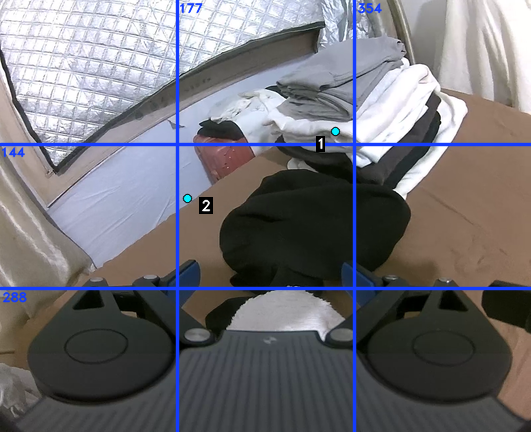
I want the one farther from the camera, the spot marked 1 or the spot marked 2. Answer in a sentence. Between the spot marked 2 and the spot marked 1, the one that lies farther from the camera is the spot marked 2.
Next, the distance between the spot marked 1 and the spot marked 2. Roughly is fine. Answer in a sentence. distance from the spot marked 1 to the spot marked 2 is roughly 728 millimeters
